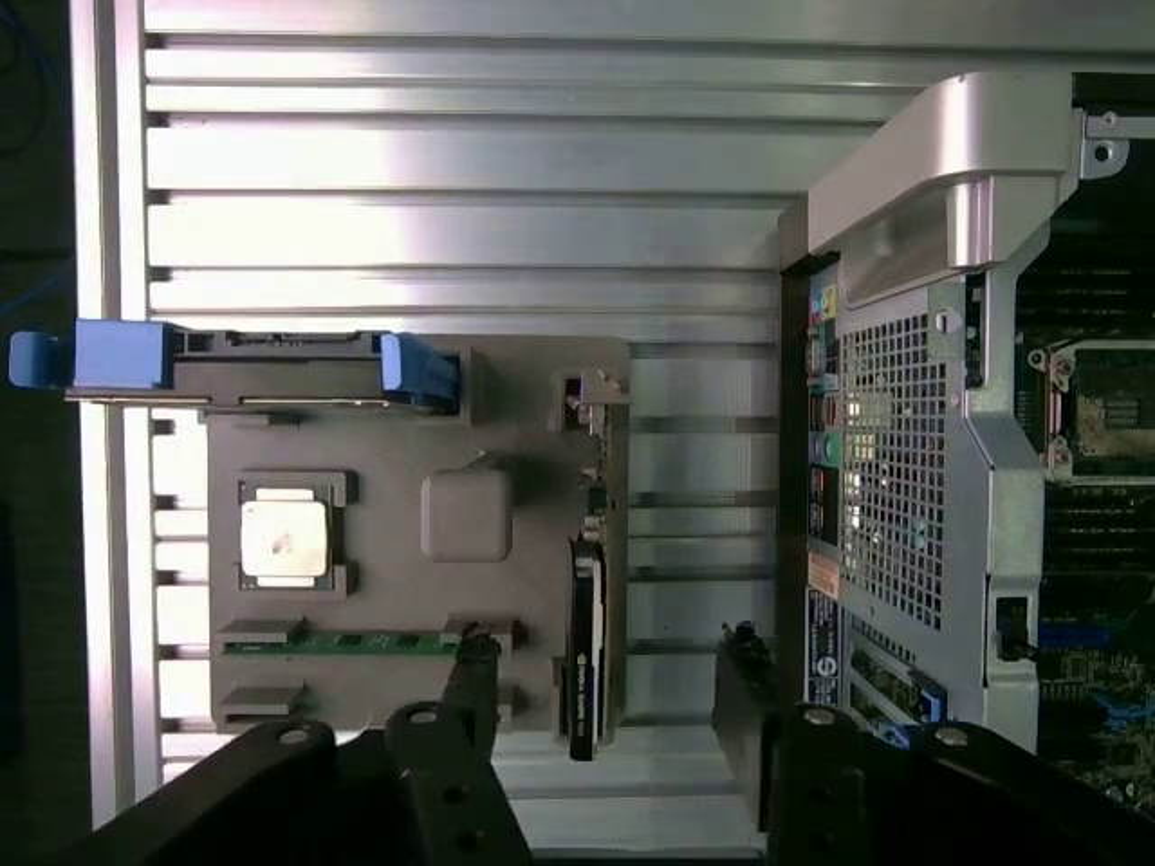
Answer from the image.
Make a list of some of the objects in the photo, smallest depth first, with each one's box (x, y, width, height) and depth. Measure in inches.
silver computer case: [783, 72, 321, 677], 9.4 in
green RAM stick: [224, 631, 233, 26], 13.9 in
CPU processor: [238, 471, 116, 128], 13.9 in

